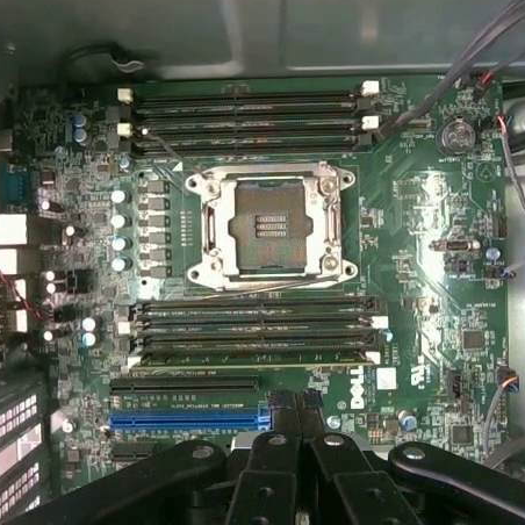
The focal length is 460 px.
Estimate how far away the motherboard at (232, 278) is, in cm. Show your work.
Physical size ~ 29.1 cm
Endpoints: (28, 291), (504, 263)
Size in the image = sqrt((504 - 28)**2 + (291 - 263)**2) = 477 px
Depth = focal length * physical size / size in the image = 460 * 29.1 / 477 = 28.1 cm
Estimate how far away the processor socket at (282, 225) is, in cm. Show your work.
Physical size ~ 8.3 cm
Endpoints: (202, 230), (341, 223)
Size in the image = sqrt((341 - 202)**2 + (230 - 223)**2) = 139 px
Depth = focal length * physical size / size in the image = 460 * 8.3 / 139 = 27.5 cm
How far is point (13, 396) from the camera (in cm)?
24.9
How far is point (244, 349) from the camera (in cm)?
28.0
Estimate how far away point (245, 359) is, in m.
0.281
